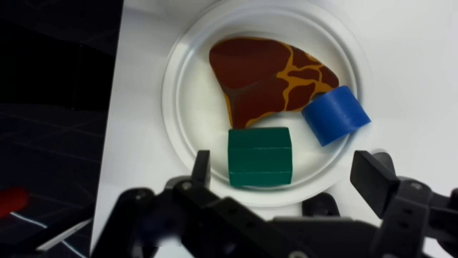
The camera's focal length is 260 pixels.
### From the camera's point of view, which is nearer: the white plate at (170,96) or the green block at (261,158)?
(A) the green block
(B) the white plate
(A)

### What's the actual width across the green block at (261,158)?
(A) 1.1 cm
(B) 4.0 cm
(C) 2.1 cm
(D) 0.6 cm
(B)

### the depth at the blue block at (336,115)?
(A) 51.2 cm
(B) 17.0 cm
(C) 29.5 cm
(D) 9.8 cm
(B)

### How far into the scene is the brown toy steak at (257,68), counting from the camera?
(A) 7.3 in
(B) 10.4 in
(A)

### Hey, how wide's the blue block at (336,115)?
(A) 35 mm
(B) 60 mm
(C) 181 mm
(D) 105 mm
(A)

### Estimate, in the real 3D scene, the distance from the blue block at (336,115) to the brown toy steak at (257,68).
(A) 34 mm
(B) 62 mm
(B)

